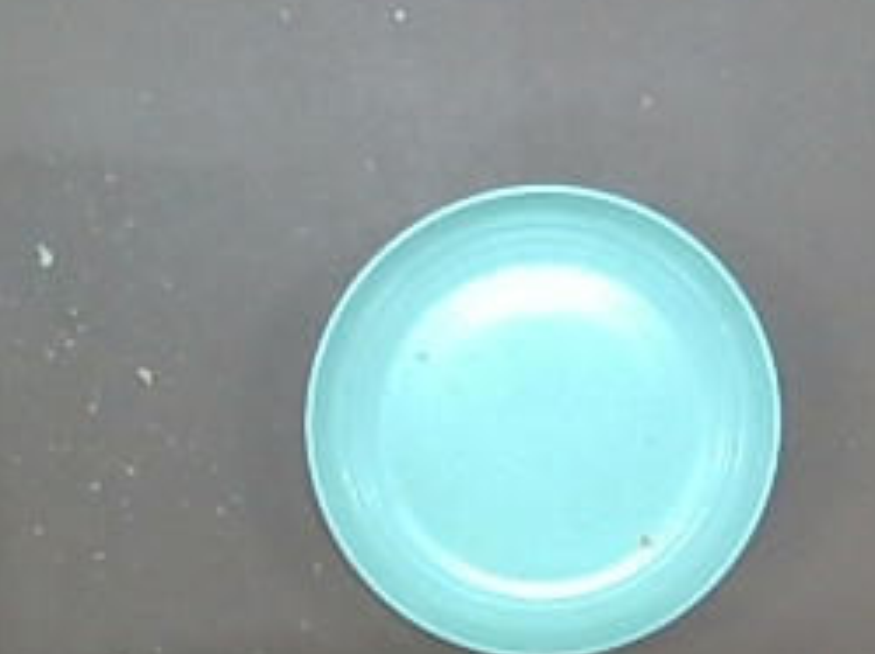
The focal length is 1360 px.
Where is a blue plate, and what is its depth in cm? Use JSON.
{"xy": [544, 400], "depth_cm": 58.2}
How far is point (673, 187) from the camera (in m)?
0.575
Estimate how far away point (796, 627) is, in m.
0.601
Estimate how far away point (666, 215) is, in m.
0.577
